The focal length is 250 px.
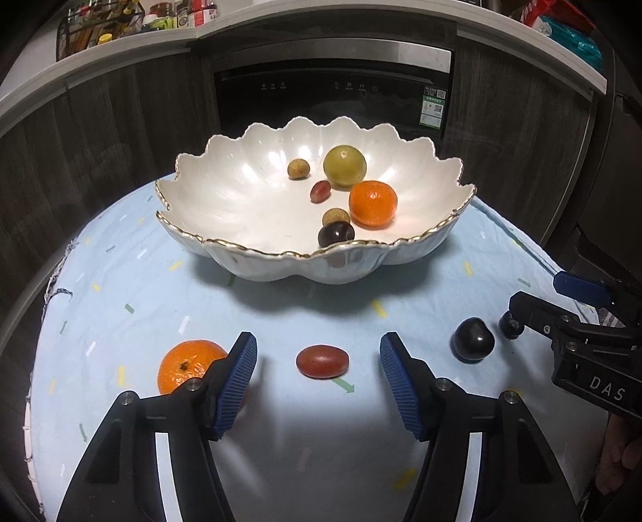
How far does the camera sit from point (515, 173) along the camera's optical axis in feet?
1.165

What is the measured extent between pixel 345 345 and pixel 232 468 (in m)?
0.100

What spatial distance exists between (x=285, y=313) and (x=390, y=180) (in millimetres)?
204

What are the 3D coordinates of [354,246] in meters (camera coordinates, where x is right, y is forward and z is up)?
(0.016, 0.106, 0.011)

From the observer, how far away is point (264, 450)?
102mm

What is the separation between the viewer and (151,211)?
0.872 feet

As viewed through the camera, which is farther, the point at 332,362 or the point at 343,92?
the point at 343,92

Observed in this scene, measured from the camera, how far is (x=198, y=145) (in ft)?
1.943

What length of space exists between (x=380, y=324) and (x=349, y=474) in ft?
0.317

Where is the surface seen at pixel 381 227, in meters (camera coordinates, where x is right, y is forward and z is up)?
(0.059, 0.217, 0.042)

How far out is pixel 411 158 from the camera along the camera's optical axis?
25.0cm

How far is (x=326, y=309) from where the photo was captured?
0.165 metres

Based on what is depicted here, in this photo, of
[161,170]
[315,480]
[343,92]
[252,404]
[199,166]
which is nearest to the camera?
[315,480]

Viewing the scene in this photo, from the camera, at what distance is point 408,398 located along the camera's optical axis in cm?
7.7

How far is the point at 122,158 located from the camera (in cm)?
39.4

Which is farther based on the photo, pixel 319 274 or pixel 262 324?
pixel 262 324

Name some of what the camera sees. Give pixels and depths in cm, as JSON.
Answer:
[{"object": "pale blue cloth", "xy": [132, 281], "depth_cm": 18.1}, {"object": "white scalloped bowl", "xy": [248, 193], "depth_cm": 26.6}, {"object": "tabletop", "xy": [281, 462], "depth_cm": 9.8}]
